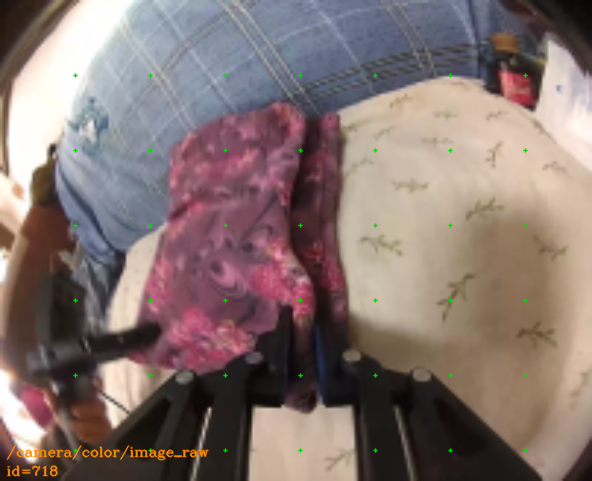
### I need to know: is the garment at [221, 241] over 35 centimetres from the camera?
No.

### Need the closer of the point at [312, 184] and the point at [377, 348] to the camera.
The point at [377, 348].

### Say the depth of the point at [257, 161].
19.1 centimetres.

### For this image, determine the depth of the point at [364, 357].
7.4 centimetres.

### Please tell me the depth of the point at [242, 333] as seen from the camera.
12.9 centimetres.

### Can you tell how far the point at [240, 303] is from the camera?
13.7 centimetres.

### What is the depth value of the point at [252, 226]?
15.3 centimetres.

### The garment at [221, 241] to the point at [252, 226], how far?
3.0 centimetres.

